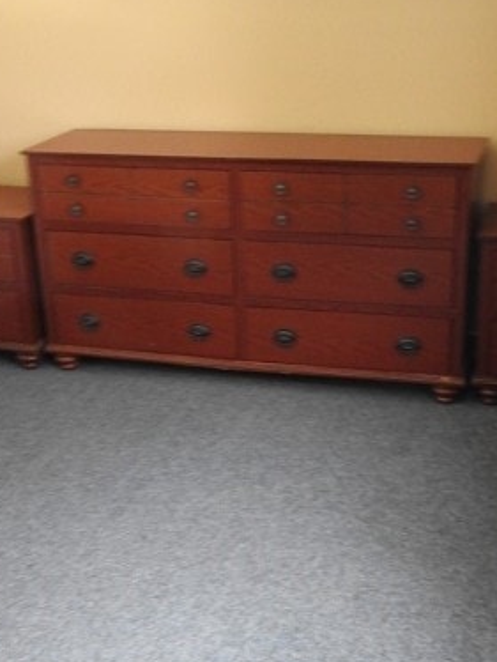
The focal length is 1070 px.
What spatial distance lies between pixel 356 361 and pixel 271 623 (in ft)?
3.99

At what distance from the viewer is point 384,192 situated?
307 centimetres

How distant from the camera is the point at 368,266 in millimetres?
3141

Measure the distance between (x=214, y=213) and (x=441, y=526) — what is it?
1.21m

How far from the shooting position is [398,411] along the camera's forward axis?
3.17 metres

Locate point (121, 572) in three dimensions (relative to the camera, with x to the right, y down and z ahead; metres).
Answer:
(-0.29, 0.54, 2.39)

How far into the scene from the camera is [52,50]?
369cm

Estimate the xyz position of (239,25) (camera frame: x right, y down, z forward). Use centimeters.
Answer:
(-3, -96, 347)

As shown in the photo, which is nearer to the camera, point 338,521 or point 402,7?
point 338,521

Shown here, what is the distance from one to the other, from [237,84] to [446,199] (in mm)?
889

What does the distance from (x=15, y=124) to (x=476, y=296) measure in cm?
172

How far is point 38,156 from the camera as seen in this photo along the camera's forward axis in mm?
3331

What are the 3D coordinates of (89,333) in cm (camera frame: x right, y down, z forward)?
(-52, 1, 349)

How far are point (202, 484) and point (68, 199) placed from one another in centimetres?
108

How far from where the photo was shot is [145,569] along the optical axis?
2.40m

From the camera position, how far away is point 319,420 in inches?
123

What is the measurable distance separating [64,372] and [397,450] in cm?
119

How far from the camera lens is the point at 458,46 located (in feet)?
10.9

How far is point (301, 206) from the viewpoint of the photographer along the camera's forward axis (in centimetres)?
314

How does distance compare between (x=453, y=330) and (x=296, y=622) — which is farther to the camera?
(x=453, y=330)

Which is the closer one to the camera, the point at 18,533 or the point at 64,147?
the point at 18,533
